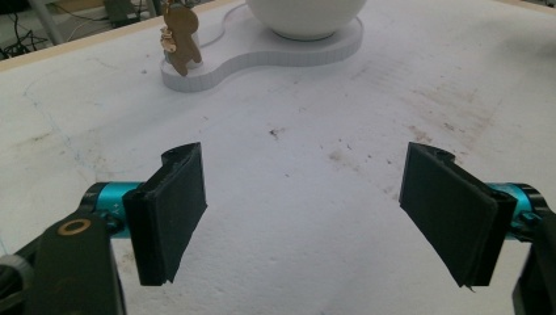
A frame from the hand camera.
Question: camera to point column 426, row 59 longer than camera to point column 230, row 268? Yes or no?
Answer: Yes.

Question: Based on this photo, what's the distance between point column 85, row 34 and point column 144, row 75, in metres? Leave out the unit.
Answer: 1.917

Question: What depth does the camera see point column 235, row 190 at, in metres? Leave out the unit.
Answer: 0.184

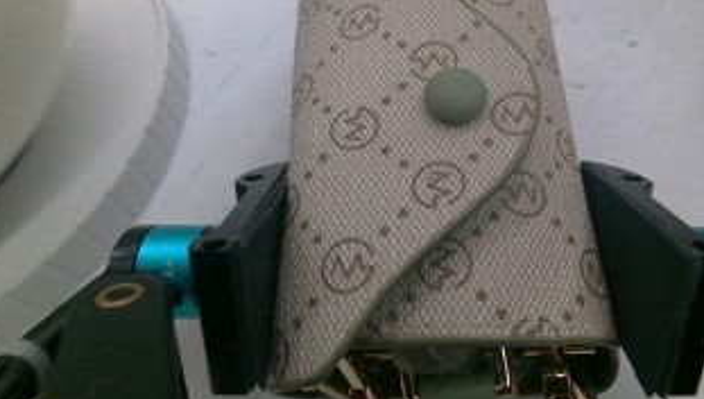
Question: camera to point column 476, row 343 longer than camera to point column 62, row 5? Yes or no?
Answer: No.

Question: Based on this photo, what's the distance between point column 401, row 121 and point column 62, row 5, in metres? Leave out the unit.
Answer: 0.085

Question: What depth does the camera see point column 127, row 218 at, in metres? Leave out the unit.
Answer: 0.137

